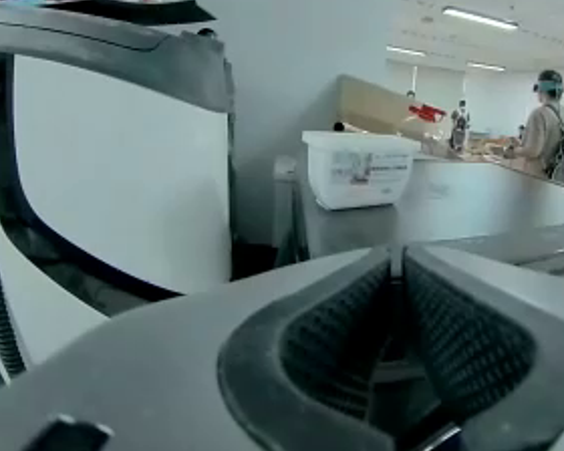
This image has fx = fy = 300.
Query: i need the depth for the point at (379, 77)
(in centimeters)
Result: 151.4 cm.
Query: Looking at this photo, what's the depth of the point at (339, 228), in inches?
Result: 14.2 in.
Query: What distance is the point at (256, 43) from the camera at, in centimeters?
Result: 137.1 cm.
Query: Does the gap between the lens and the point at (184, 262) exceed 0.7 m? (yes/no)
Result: No.
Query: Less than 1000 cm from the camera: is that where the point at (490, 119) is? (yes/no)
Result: Yes.
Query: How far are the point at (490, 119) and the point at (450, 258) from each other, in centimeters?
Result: 577.5 cm.
